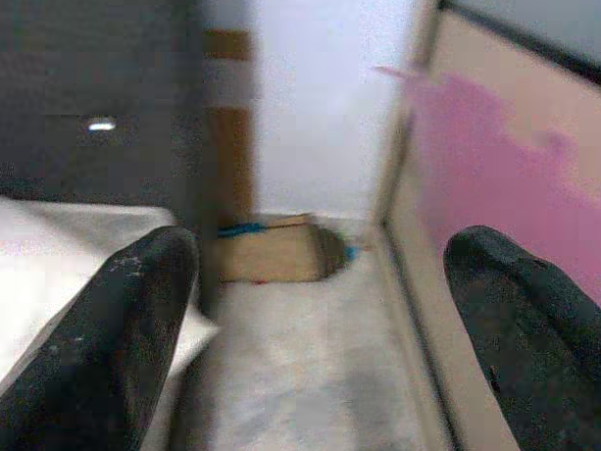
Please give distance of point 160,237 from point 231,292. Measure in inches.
The distance is about 37.5 inches.

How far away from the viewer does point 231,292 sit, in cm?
It's 101.1 centimetres away.

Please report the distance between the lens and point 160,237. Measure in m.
0.086 metres from the camera.

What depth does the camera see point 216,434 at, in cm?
Around 76.3 centimetres.

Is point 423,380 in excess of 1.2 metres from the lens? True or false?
false

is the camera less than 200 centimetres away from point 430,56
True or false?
true

